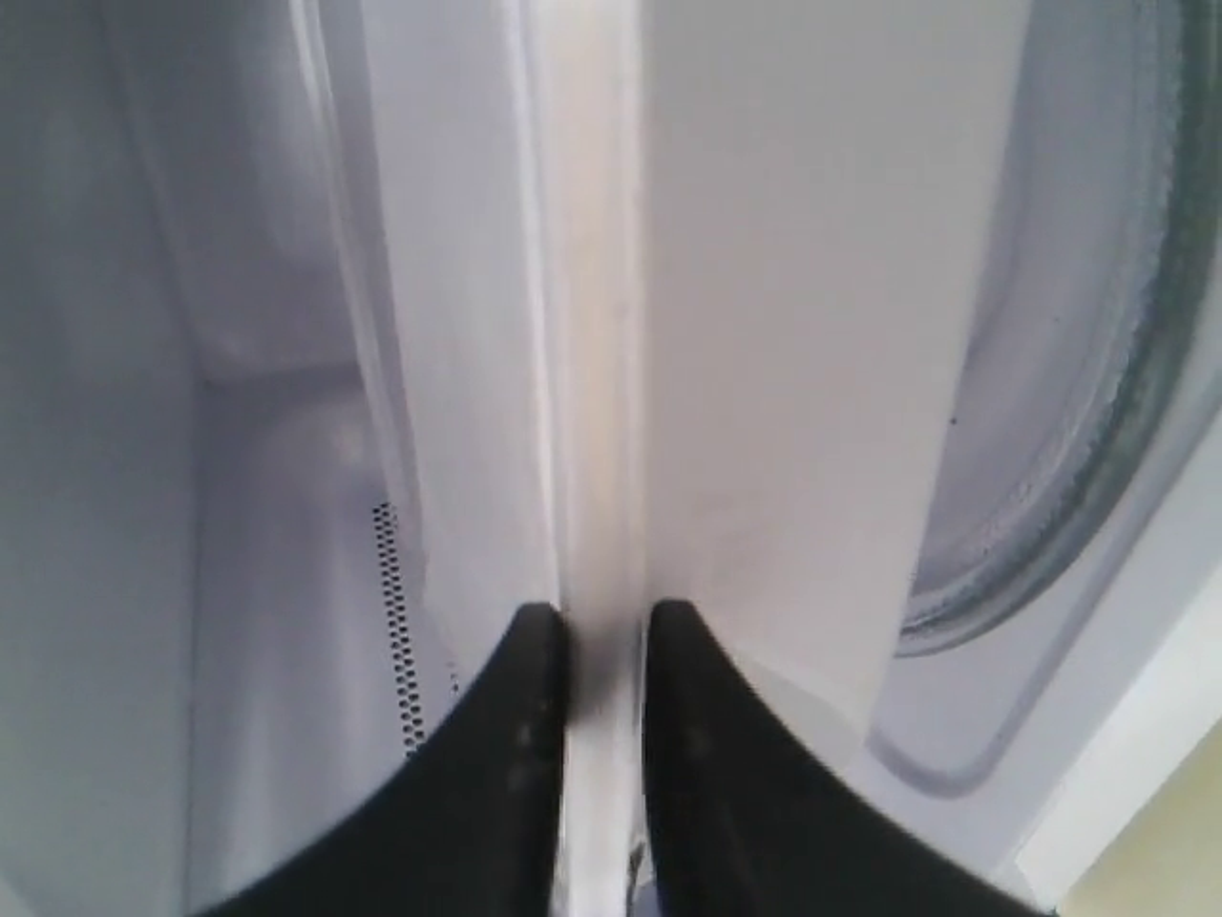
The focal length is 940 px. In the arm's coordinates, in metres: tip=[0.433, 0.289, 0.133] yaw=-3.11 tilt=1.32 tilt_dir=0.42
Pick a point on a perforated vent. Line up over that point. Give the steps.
Perforated vent: at (384, 516)
Where the gripper would land: (1221, 534)
Error right in the picture ~ -0.187 m
Error up in the picture ~ -0.164 m
Picture right, in the arm's axes = (cos(yaw), sin(yaw)) = (cos(-3.11), sin(-3.11)) = (-1.000, -0.032)
Picture up, in the arm's axes = (-sin(yaw), cos(yaw)) = (0.032, -1.000)
Move = error right * picture right + error up * picture up = -0.187 * (-1.000, -0.032) + (-0.164) * (0.032, -1.000) = (0.182, 0.170) m
Target = tip + move = (0.433, 0.289) + (0.182, 0.170) = (0.615, 0.459) m
Distance to move = sqrt(0.182**2 + 0.170**2) = 0.249 m
Lined up before moving (within 0.02 m)? 0.249 >= 0.02, so no
